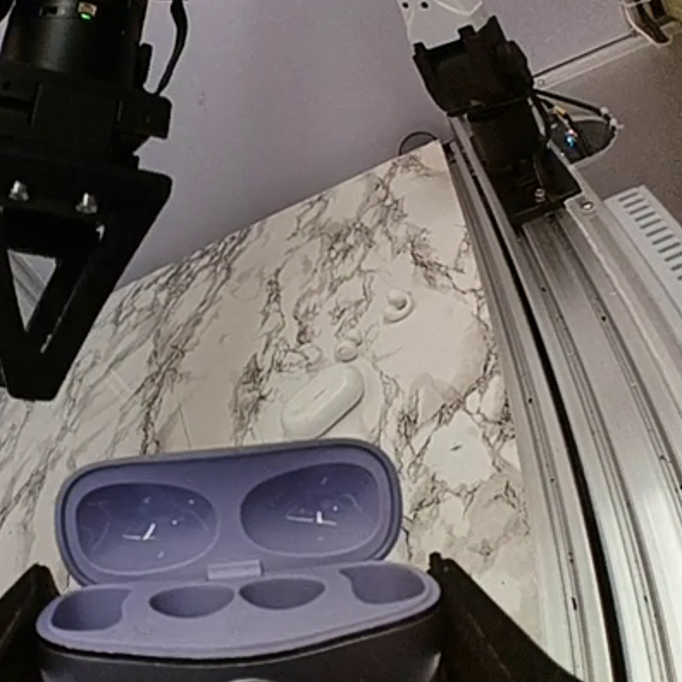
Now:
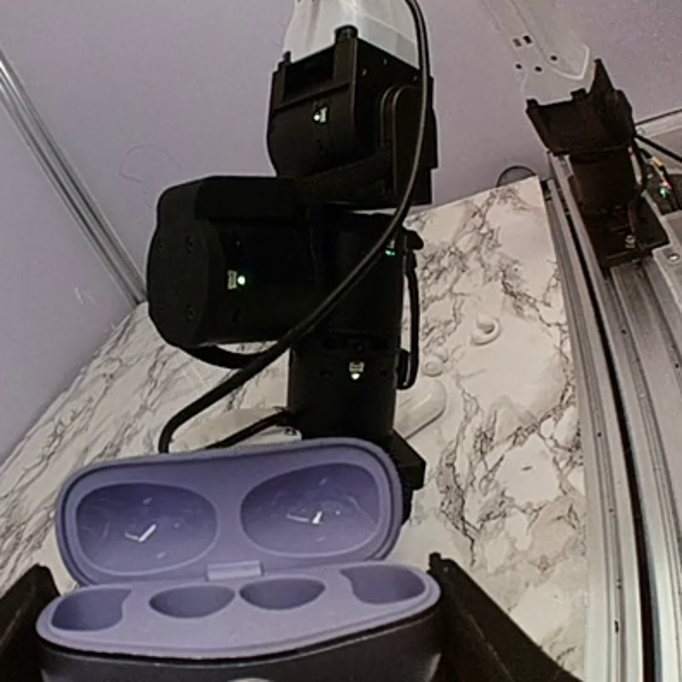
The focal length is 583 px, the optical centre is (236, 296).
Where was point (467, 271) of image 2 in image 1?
[374, 246]
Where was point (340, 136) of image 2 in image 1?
moved
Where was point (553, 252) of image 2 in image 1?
[461, 215]
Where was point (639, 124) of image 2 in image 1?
[538, 76]
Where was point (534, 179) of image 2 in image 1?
[436, 144]
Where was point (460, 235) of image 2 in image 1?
[364, 209]
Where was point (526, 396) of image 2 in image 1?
[447, 371]
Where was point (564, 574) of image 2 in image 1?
[508, 557]
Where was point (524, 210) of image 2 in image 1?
[428, 176]
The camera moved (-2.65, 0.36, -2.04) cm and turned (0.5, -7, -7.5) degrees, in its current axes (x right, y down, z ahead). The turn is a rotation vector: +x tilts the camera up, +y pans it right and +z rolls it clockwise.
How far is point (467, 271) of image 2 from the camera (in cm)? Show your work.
Match in image 1: (374, 246)
Lens distortion: too large to triangulate
Estimated depth ≈ 55.6 cm
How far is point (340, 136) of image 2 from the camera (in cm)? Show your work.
Match in image 1: it moved, so can't triangulate
Estimated depth ≈ 25.2 cm
